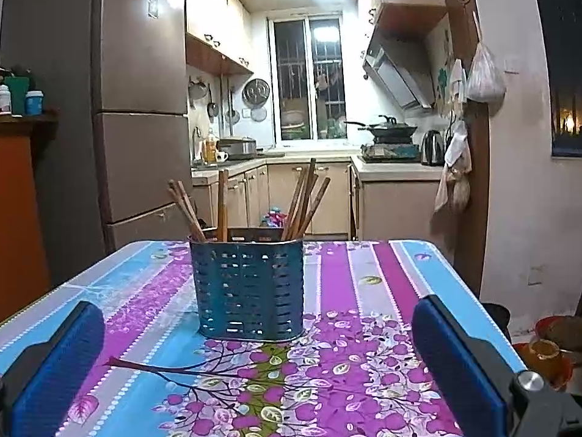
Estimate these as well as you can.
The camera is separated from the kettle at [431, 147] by 199.2 centimeters.
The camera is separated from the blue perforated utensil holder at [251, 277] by 45.6 centimeters.
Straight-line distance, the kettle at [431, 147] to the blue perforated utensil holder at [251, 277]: 188.0 centimeters.
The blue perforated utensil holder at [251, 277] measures 14.0 centimeters across.
